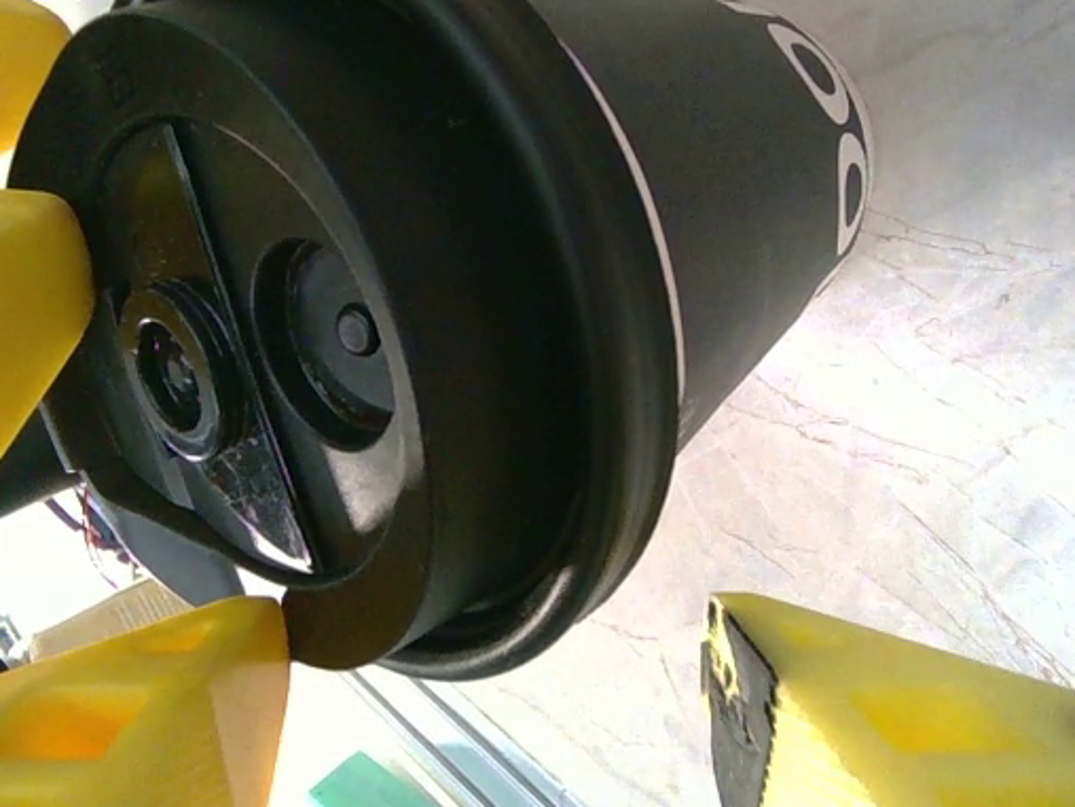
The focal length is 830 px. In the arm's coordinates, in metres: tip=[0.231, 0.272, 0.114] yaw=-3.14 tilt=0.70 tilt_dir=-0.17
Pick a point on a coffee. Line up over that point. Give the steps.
Coffee: pixel (449, 236)
Where the gripper would land: (824, 355)
Offset right in the image ≈ 0.007 m (measured in the arm's xy plane; from this camera angle, the point appears left of the landing spot)
Offset up in the image ≈ 0.049 m
Image right, in the arm's axes = (cos(yaw), sin(yaw)) = (cos(-3.14), sin(-3.14)) = (-1.000, -0.002)
Image up, in the arm's axes = (-sin(yaw), cos(yaw)) = (0.002, -1.000)
Move = offset right × image right + offset up × image up = 0.007 × (-1.000, -0.002) + 0.049 × (0.002, -1.000) = (-0.007, -0.049) m
Goal = tip + move = (0.231, 0.272) + (-0.007, -0.049) = (0.224, 0.223) m
Length of the move = √((-0.007)² + (-0.049)²) = 0.049 m
Lined up before moving (within 0.02 m)? 0.049 ≥ 0.02, so no
